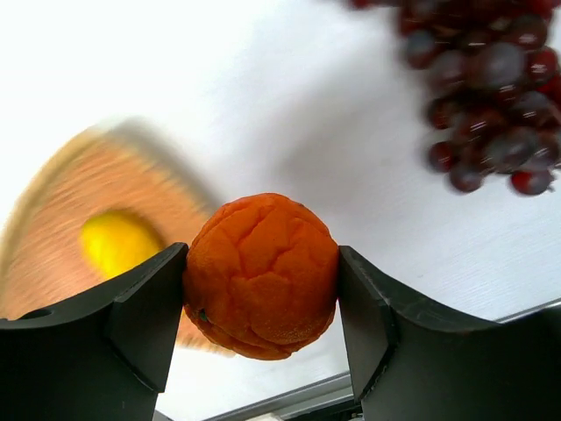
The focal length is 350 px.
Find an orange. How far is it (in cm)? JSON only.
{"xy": [259, 276], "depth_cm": 11.0}
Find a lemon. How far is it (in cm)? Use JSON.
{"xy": [117, 240], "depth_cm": 25.9}
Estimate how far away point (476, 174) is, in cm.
18.1
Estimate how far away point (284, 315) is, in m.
0.11
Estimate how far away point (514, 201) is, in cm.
25.2
